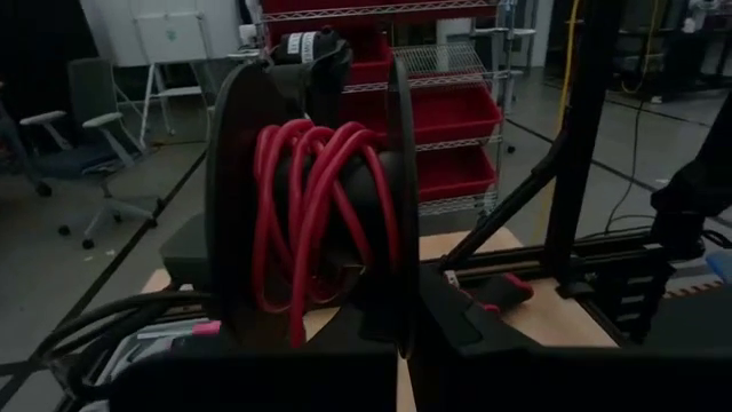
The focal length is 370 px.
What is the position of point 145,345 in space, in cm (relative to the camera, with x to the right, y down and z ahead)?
(-32.9, 20.1, 54.3)

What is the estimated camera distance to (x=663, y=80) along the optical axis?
4575 millimetres

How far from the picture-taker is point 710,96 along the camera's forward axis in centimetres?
473.3

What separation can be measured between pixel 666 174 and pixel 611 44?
2990mm

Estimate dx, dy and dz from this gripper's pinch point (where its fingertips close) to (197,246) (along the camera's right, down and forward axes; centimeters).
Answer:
(-11.2, 0.3, 11.0)

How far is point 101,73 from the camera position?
2.45 m

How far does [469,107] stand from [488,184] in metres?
0.44

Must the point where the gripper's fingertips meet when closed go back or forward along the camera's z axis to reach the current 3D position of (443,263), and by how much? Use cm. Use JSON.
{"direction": "forward", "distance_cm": 49.4}

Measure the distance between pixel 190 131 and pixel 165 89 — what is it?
55.9 centimetres

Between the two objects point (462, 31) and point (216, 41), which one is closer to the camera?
point (462, 31)

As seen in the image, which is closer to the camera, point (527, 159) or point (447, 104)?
point (447, 104)

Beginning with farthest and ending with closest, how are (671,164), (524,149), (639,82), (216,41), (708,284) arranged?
(639,82)
(216,41)
(524,149)
(671,164)
(708,284)

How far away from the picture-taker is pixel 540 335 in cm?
53.2

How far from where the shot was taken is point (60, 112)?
8.460 ft

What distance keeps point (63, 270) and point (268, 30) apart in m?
1.96

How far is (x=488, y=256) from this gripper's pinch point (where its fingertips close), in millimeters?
610

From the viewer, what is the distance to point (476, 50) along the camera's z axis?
2226 mm

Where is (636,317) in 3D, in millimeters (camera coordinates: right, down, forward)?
(509, 206, 695)

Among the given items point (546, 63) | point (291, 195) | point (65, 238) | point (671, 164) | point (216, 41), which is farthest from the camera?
point (546, 63)

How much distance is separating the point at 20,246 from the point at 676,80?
6864mm

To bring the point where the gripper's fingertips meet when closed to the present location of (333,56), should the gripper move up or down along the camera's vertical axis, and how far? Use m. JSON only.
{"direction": "up", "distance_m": 0.185}

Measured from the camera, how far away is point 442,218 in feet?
7.13

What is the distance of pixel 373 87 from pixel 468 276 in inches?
53.42

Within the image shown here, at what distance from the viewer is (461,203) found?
207.9 centimetres

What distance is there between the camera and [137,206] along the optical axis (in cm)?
285.6

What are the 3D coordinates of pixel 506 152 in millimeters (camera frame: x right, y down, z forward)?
(1288, -527, 3454)

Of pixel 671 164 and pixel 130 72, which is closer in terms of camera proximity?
pixel 671 164
